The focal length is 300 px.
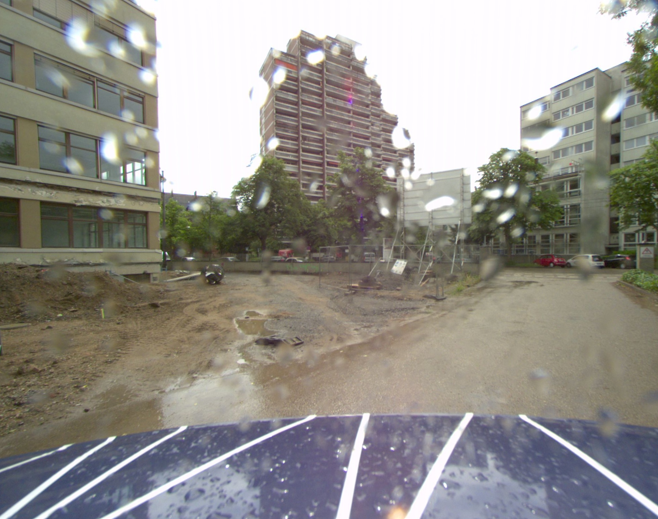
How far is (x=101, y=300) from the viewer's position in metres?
10.8

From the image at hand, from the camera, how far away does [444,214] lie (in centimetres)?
1880

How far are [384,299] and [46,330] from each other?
29.6 feet

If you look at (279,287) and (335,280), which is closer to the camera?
(279,287)

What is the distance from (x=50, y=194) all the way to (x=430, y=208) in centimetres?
2174

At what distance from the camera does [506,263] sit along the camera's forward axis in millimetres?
34855

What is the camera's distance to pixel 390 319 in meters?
8.17

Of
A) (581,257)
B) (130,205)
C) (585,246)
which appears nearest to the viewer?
(130,205)

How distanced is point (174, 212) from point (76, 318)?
41227 millimetres

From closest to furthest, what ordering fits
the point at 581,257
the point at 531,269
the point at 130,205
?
the point at 130,205, the point at 531,269, the point at 581,257

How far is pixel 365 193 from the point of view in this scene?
25.1 meters

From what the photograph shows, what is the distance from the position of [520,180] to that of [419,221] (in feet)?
65.4

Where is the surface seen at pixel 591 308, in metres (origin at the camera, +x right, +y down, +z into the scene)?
(7.68, 1.42, 7.95)

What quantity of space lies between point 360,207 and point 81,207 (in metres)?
18.5

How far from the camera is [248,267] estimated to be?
31.3m

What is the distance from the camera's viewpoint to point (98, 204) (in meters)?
20.4

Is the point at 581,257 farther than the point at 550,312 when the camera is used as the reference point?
Yes

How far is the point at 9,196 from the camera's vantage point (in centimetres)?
1766

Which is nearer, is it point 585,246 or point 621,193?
point 621,193

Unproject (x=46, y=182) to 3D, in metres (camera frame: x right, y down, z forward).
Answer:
(-14.99, -4.17, 18.66)

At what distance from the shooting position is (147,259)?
73.7ft

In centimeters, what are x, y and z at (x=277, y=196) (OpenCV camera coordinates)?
(-520, -673, 3381)

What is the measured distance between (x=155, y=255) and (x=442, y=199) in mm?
19845
